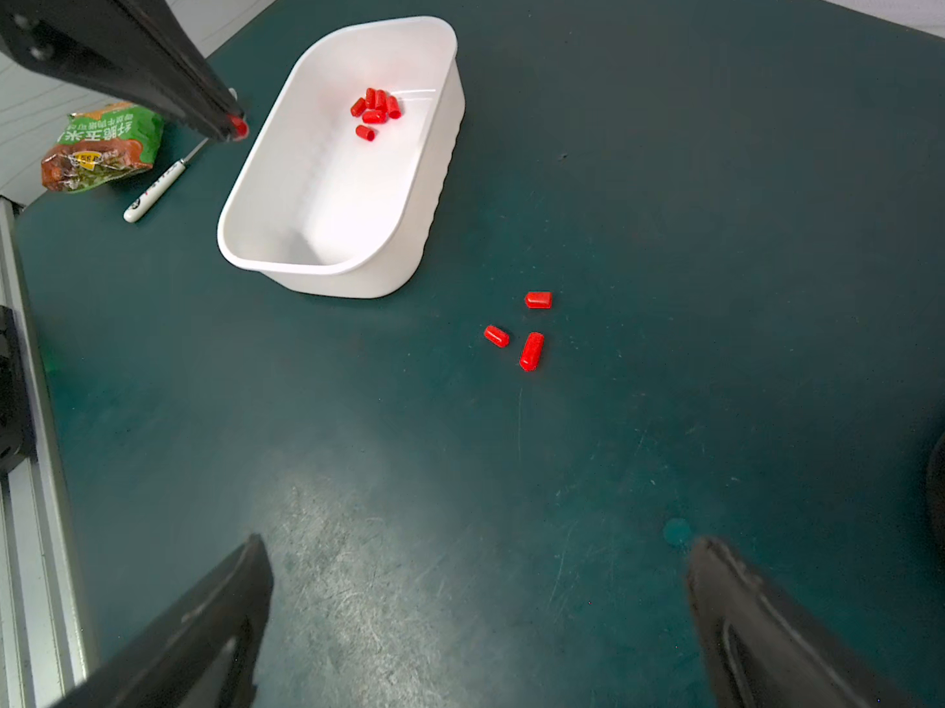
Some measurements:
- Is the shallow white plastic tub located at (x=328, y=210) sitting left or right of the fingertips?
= left
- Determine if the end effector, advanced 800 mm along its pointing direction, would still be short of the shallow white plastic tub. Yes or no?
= no
